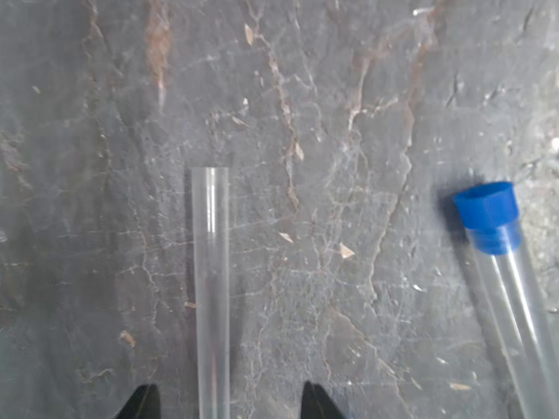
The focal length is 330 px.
- Between the surface at (443, 86) and the surface at (93, 346), what's closest to the camera?
- the surface at (443, 86)
- the depth at the surface at (244, 160)?
- 13.9 cm
- distance camera the surface at (419, 347)
- 14.1 cm
- Can you estimate how far the surface at (245, 222) is from the surface at (93, 346)?
- 10.2 cm
- Estimate the camera's range to the surface at (433, 283).
- 13.8 cm
- Please tell me the depth of the surface at (116, 70) as seen from the camera.
- 13.9 cm
